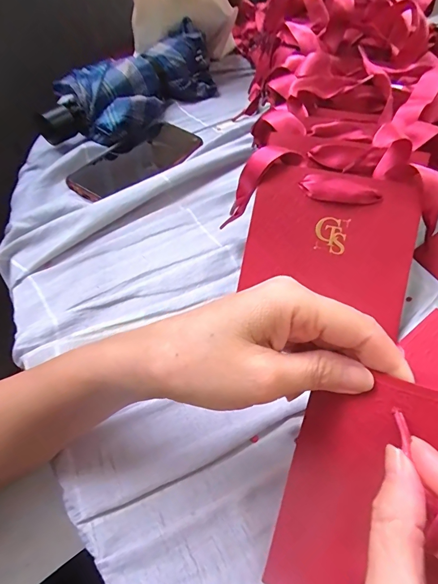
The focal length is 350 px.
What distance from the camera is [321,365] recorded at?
0.527 ft

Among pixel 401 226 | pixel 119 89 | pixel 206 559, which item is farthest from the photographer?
pixel 119 89

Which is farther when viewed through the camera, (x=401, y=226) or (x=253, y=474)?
(x=401, y=226)

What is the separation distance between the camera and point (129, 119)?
429 mm

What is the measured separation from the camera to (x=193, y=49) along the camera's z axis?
49.6 centimetres

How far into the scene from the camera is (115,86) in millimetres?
422

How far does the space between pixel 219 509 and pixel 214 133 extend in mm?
428

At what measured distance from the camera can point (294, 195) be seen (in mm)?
302

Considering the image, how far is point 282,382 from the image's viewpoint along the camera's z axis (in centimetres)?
15.0

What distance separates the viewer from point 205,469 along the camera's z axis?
0.238 m

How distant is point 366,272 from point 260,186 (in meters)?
0.118

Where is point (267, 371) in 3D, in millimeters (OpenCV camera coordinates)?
(20, 33, 145)

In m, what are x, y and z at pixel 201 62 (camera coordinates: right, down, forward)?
(-0.026, -0.337, 0.516)

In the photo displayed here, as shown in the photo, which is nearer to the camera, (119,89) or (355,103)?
(355,103)

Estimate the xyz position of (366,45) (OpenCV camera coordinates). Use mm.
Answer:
(151, -252, 359)

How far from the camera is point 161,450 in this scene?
246 mm

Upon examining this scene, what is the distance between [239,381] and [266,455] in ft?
0.420

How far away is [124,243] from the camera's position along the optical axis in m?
0.354

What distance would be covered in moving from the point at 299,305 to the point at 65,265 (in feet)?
0.838

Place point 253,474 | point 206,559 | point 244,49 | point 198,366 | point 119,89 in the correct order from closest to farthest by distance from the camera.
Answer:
point 198,366
point 206,559
point 253,474
point 119,89
point 244,49

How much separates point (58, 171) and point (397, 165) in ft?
1.104

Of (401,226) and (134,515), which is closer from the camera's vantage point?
(134,515)

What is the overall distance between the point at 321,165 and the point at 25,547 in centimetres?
111.5
